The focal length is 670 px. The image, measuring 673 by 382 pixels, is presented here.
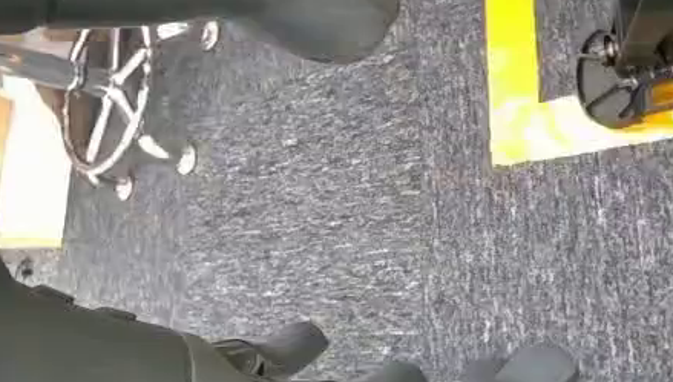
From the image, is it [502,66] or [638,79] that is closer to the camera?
[638,79]

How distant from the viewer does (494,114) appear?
0.73 meters

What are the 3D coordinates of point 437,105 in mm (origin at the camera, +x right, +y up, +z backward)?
(122, 103, -787)

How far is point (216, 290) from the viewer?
104.4 cm

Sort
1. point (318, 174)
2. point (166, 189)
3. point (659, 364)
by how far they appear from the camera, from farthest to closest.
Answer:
1. point (166, 189)
2. point (318, 174)
3. point (659, 364)

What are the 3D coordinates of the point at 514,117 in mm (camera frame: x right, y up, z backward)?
(195, 80, -709)

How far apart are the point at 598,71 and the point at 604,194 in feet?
0.39

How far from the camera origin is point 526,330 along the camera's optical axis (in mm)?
662

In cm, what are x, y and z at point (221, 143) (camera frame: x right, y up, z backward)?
(-18.0, 7.6, -107.9)

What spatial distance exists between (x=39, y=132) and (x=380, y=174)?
938mm

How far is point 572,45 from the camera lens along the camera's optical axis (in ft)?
2.21

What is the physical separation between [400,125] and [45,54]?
69.2cm

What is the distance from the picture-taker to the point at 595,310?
0.61 meters

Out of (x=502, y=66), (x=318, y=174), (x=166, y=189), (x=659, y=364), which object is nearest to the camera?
(x=659, y=364)

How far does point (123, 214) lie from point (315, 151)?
50.9 cm

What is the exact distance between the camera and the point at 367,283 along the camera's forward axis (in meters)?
0.83

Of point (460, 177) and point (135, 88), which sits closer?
point (460, 177)

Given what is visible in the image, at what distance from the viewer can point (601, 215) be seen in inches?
24.44

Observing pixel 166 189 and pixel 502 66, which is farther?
pixel 166 189

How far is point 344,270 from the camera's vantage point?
2.824 ft

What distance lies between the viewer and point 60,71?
1.19 m

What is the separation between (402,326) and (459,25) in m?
0.36

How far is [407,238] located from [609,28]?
326 mm
